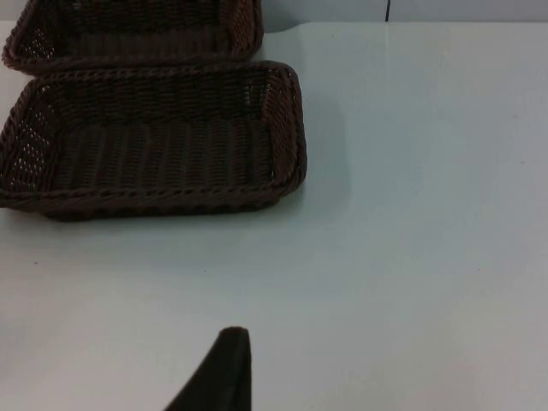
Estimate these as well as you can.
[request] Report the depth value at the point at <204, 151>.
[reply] 55.3 cm.
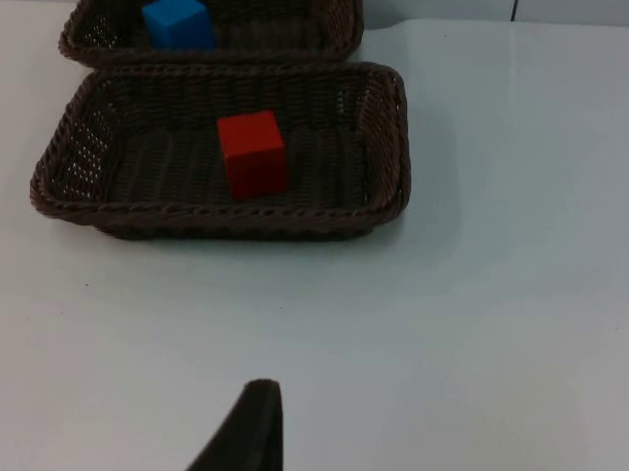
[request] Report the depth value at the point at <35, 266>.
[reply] 51.4 cm.
